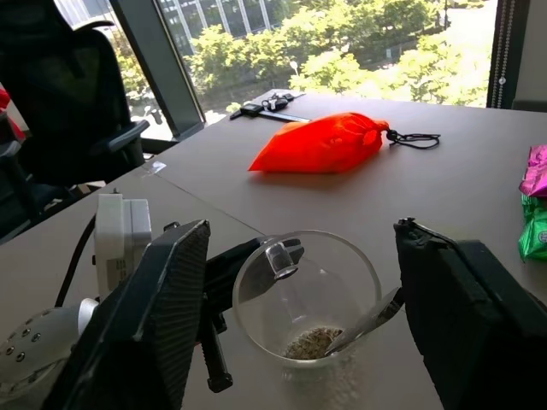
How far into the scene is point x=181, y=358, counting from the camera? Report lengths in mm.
Looks like 71 mm.
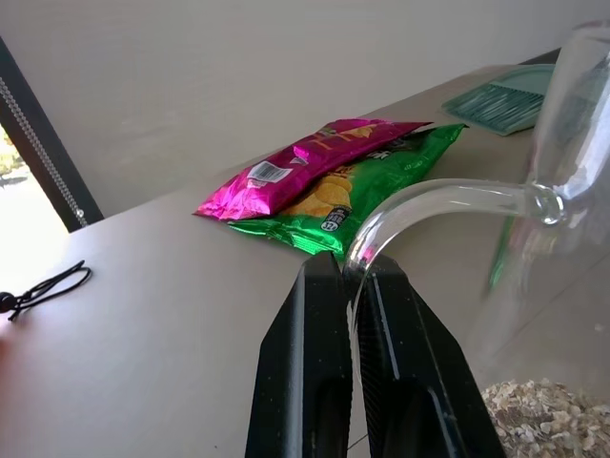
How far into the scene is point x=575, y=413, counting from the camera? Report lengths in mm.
Looks like 130 mm.
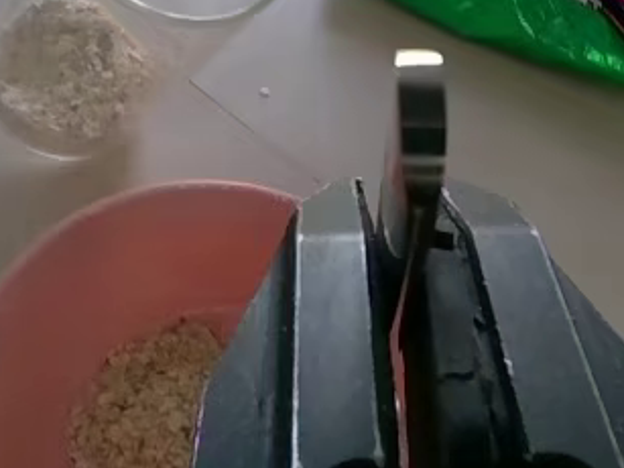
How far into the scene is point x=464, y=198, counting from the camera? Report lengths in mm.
Looks like 82 mm.
